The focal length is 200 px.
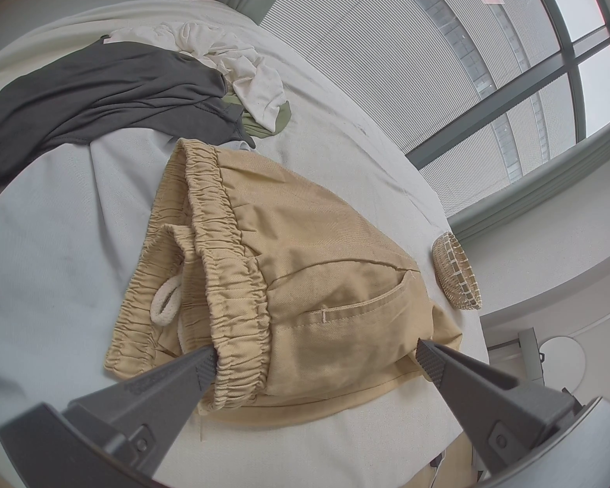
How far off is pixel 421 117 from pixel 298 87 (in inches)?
42.90

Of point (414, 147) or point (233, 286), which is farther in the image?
point (414, 147)

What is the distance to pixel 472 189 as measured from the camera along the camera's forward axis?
135.4 cm

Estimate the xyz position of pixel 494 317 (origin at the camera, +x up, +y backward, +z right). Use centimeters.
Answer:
(-69.5, -135.7, 177.1)

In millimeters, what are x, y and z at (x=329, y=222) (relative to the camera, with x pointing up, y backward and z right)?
(21, -197, 24)

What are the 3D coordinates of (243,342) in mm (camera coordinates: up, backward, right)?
(-49, -93, -31)

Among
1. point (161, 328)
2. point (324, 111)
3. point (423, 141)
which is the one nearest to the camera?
point (161, 328)

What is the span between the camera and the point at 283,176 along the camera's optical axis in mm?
218

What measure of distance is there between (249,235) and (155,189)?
96 millimetres

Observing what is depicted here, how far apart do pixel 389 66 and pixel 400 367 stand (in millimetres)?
1418

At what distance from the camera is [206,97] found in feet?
0.637

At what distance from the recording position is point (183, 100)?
0.167 m

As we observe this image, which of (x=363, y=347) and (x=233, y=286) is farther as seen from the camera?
(x=363, y=347)

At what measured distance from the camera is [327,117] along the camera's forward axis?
1.655 ft

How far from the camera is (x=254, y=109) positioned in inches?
11.09

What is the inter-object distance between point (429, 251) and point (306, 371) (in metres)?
0.607

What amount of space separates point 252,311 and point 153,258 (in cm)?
8.5

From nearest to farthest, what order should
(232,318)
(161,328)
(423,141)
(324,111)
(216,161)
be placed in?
(232,318), (161,328), (216,161), (324,111), (423,141)

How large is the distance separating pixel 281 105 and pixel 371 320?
40.7 centimetres

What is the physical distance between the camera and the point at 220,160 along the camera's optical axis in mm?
158

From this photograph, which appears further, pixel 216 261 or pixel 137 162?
pixel 137 162

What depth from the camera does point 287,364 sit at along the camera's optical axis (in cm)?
10.2

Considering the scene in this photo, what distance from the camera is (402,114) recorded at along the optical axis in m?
1.102
